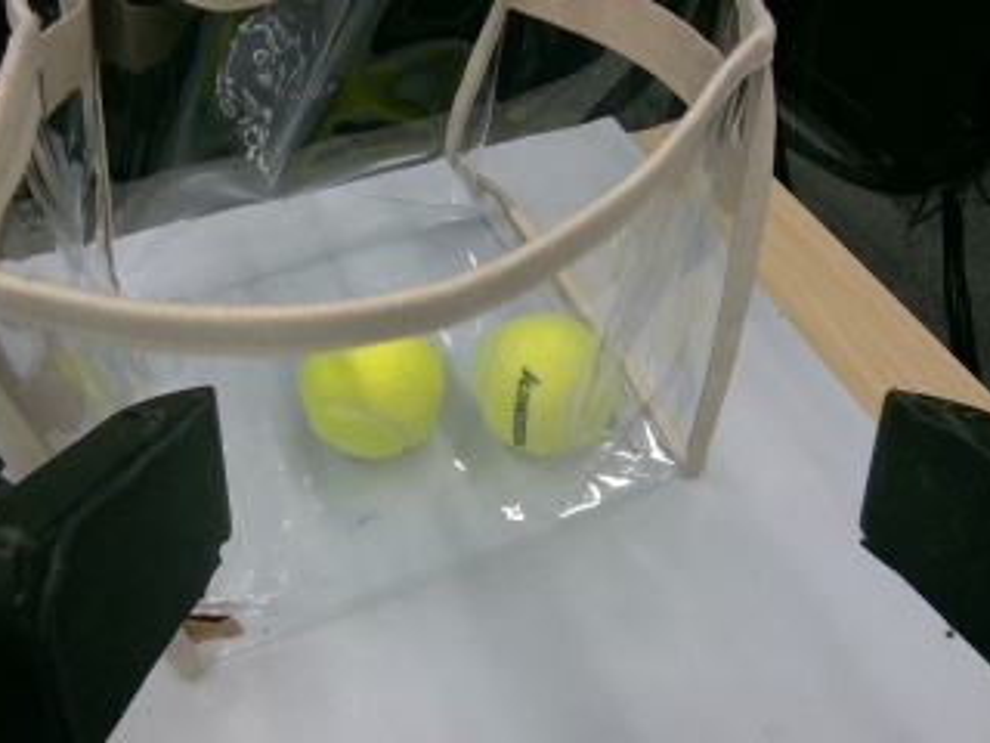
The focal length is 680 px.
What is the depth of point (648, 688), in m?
0.276
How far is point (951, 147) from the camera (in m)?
1.388
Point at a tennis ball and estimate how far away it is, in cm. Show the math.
Pixel: (366, 385)
Opposite edges: (306, 413), (443, 389)
Span in pixels = sqrt((443 - 306)**2 + (413 - 389)**2) = 139 px
Physical span ~ 6.3 cm
Depth = focal length * physical span / span in pixels = 680 * 6.3 / 139 = 30.8 cm
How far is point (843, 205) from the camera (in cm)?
140.4
